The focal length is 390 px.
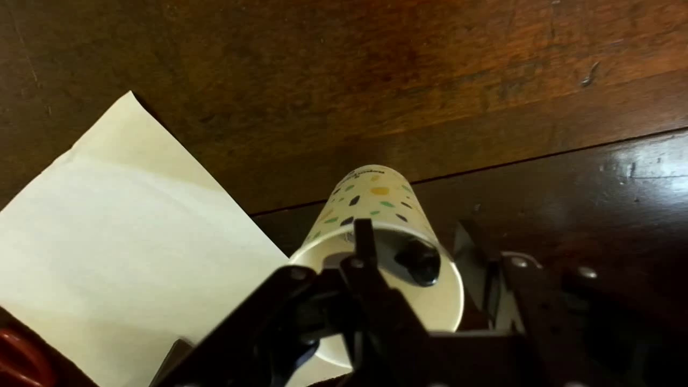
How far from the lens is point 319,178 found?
0.287 metres

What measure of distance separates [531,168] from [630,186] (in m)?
0.070

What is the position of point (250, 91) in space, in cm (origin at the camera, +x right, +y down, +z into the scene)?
(-6.3, -6.9, 26.0)

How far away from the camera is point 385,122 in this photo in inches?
10.38

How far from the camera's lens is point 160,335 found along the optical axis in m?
0.378

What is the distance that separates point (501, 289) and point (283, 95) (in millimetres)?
191

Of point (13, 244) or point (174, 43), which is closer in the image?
point (174, 43)

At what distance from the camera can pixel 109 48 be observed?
25.4 centimetres

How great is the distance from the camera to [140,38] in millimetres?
250

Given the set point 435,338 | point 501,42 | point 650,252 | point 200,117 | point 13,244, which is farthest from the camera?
point 13,244

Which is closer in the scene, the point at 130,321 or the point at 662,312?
the point at 662,312

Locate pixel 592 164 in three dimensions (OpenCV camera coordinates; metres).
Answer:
(0.166, -0.021, 0.267)

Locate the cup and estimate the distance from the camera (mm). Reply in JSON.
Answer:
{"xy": [377, 200], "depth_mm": 202}

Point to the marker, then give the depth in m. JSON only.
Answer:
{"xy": [423, 263], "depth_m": 0.173}

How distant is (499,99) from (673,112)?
0.352ft

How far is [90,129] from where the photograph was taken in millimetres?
281

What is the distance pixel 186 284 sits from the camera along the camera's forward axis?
13.58 inches

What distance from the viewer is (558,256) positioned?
304mm

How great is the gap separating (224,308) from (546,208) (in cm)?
27.9
